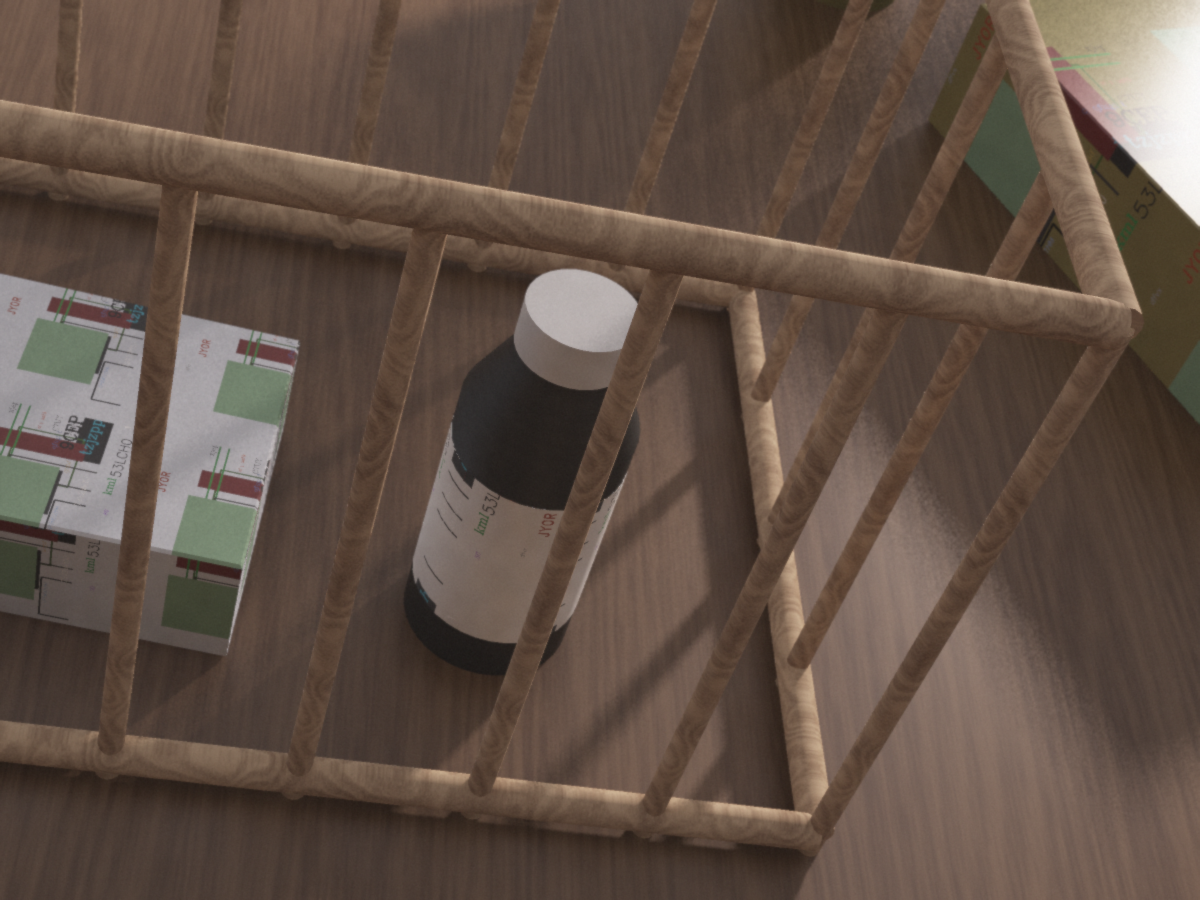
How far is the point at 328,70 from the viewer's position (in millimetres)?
711

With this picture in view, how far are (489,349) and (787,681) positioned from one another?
0.16m

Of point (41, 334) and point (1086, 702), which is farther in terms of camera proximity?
point (1086, 702)

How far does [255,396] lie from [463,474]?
3.03 inches

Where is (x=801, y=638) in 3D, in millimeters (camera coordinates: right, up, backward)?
(57, -54, -540)

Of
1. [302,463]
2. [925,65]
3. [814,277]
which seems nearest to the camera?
[814,277]

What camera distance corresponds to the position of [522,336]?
0.47 m

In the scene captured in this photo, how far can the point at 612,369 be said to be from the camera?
1.525ft

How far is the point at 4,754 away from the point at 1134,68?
507 millimetres

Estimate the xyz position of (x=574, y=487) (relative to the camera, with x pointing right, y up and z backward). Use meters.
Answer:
(-0.006, -0.008, -0.411)

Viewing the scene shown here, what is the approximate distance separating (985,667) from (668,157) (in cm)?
24.9

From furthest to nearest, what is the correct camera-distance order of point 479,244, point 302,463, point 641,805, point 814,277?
point 479,244, point 302,463, point 641,805, point 814,277

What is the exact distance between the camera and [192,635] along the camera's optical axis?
50.6cm

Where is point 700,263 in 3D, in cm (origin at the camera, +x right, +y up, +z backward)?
(1.9, 3.6, -36.2)

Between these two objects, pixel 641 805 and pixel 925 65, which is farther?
pixel 925 65

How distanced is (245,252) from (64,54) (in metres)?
0.09

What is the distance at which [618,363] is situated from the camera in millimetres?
386

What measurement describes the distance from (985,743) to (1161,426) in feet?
0.60

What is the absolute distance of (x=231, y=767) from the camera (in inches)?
18.75

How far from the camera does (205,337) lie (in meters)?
0.54

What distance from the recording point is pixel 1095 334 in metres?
0.38

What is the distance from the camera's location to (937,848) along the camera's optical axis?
20.81 inches
